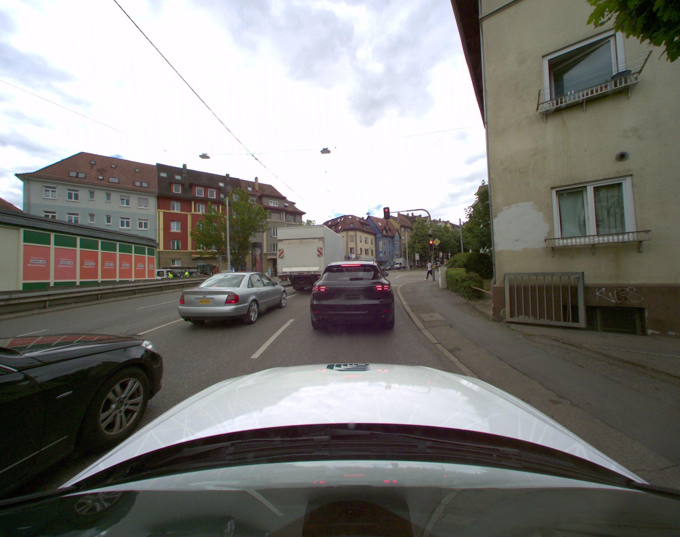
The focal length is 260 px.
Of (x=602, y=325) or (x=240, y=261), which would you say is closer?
(x=602, y=325)

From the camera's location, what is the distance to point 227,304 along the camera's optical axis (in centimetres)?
634

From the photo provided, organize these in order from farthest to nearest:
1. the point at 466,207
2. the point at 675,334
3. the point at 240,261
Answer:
1. the point at 240,261
2. the point at 466,207
3. the point at 675,334

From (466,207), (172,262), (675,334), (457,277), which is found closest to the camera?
(675,334)

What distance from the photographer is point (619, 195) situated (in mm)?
5096

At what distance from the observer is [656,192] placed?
4774mm

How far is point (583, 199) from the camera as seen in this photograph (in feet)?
17.7

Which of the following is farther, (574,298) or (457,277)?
(457,277)

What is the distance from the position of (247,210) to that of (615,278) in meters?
28.6

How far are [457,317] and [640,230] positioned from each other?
3731 millimetres

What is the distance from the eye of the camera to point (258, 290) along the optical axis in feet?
24.6

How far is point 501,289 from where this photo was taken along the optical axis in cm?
611

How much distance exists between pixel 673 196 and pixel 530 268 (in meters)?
2.50

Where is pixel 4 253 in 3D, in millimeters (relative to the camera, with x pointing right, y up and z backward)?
(-13279, 585, -10587)

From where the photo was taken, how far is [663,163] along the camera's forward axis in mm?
4709

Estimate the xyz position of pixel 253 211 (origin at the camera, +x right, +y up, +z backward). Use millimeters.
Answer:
(-9797, 6408, -29805)

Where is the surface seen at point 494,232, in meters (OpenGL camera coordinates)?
(3.77, 0.86, -6.28)

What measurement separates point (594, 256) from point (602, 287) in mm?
630

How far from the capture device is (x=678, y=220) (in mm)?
4609

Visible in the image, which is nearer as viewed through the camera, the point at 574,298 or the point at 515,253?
the point at 574,298

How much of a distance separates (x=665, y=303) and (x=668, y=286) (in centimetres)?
31

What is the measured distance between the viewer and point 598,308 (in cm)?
532

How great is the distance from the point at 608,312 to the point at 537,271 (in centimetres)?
143
